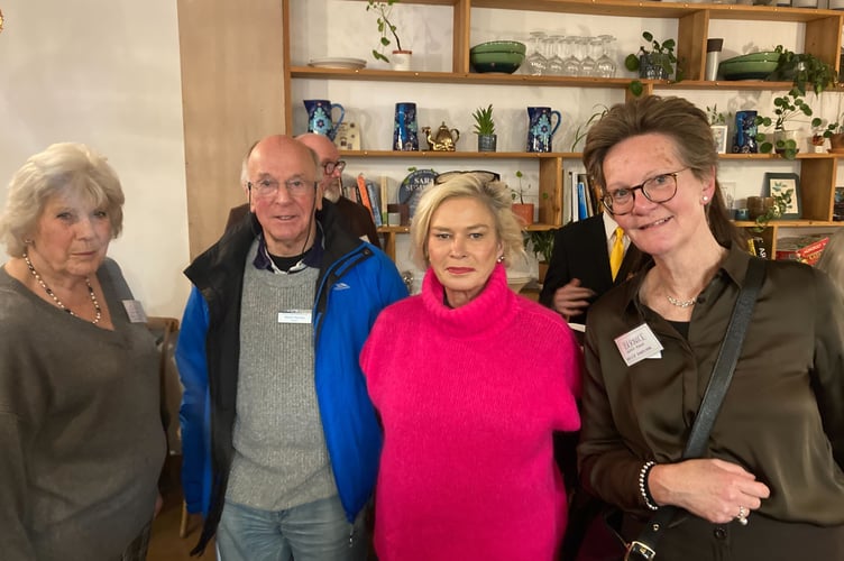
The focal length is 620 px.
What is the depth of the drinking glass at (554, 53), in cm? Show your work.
Endpoints: (556, 35), (554, 75)
Real size ≈ 25.4 cm
Apparent size = √((556 − 554)² + (75 − 35)²) = 40 px
Distance = focal length × real size ÷ apparent size = 620 × 25.4 ÷ 40 = 393.7 cm
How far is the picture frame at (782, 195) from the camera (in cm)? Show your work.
Endpoints: (783, 172), (783, 218)
Real size ≈ 31.6 cm
Apparent size = 218 − 172 = 46 px
Distance = focal length × real size ÷ apparent size = 620 × 31.6 ÷ 46 = 425.9 cm
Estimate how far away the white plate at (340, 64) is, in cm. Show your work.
Endpoints: (309, 61), (366, 64)
Real size ≈ 32.9 cm
Apparent size = √((366 − 309)² + (64 − 61)²) = 57 px
Distance = focal length × real size ÷ apparent size = 620 × 32.9 ÷ 57 = 357.9 cm
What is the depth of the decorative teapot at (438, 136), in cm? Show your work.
Endpoints: (422, 132), (459, 132)
Real size ≈ 23.1 cm
Apparent size = 459 − 422 = 37 px
Distance = focal length × real size ÷ apparent size = 620 × 23.1 ÷ 37 = 387.1 cm
